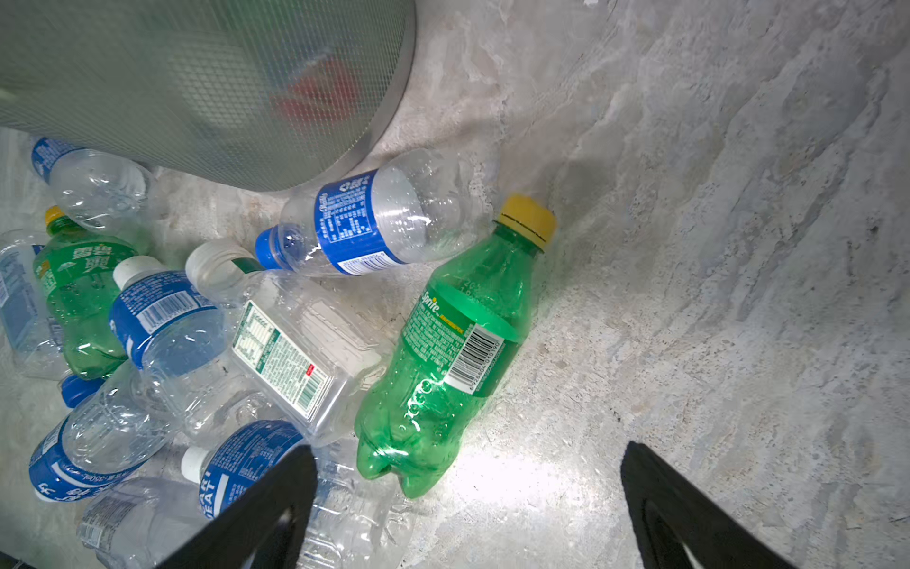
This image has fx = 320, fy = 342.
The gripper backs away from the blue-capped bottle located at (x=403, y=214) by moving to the right.
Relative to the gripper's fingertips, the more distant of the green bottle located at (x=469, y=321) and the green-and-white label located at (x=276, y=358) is the green-and-white label.
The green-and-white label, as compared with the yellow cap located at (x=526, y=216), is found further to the left in the image.
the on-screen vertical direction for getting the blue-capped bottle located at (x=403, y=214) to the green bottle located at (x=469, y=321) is down
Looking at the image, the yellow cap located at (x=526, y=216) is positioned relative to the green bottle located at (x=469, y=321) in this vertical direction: up.
